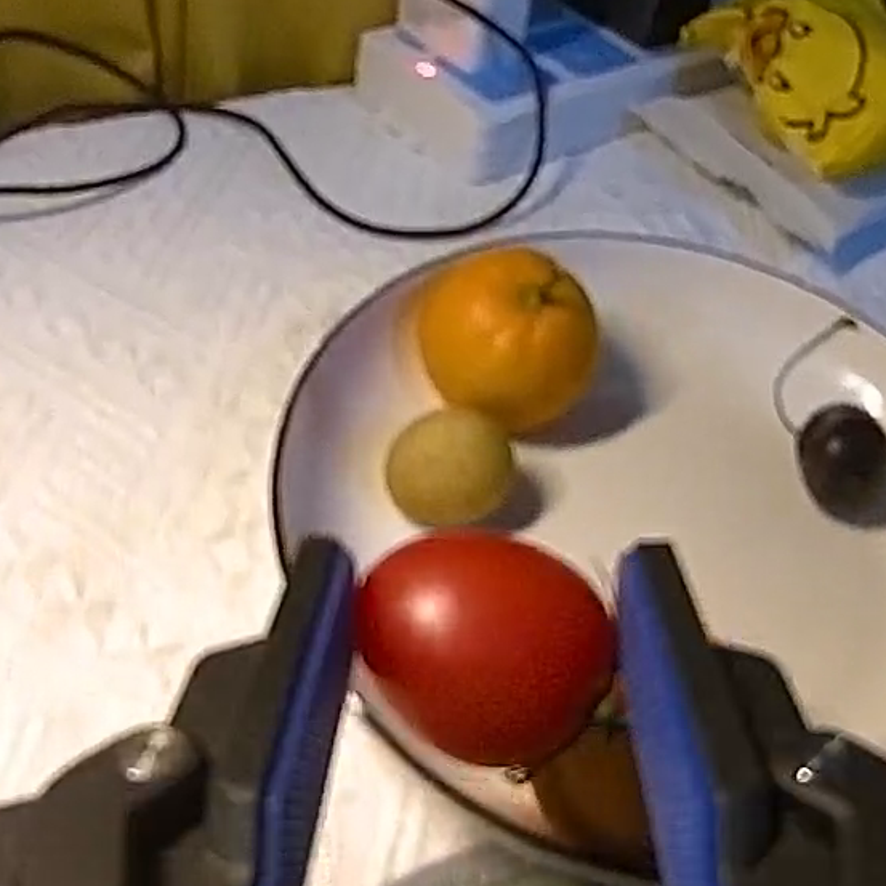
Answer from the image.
How wide does the hand have to open to take the red tomato at (481,635) (millimeters)?

About 32 millimetres

